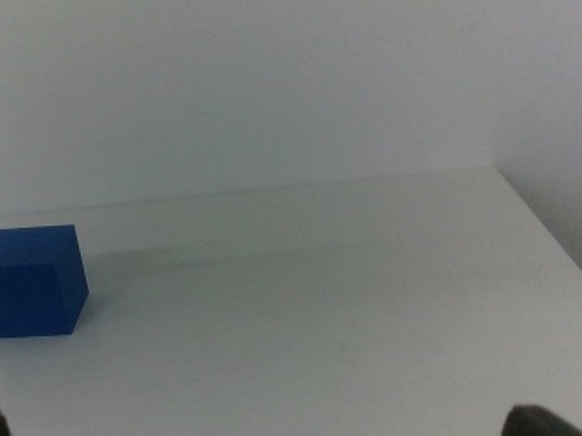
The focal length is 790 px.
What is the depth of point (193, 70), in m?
0.62
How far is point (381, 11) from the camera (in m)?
0.60
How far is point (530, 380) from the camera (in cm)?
41.1
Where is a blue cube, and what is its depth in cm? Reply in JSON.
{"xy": [27, 270], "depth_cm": 46.4}
